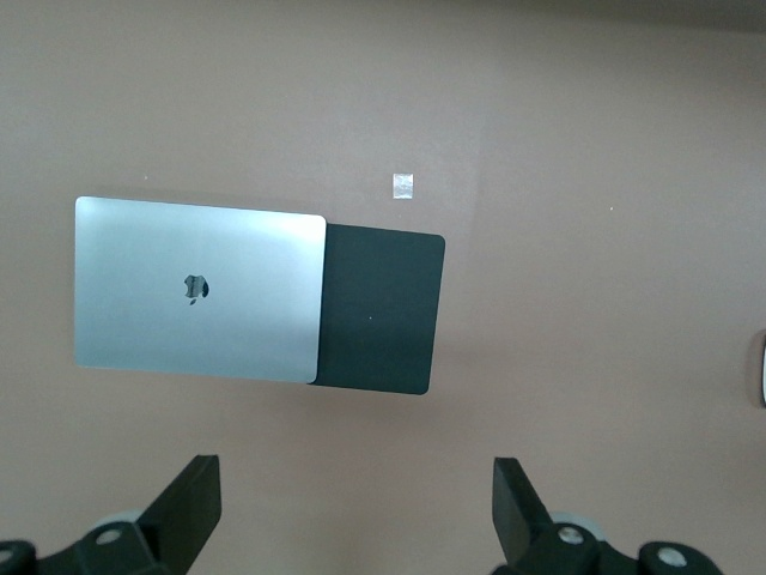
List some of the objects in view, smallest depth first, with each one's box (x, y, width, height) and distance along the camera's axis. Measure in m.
silver laptop: [74, 196, 252, 186], 0.575 m
small silver sticker: [393, 174, 20, 25], 0.575 m
black mouse pad: [312, 224, 133, 170], 0.589 m

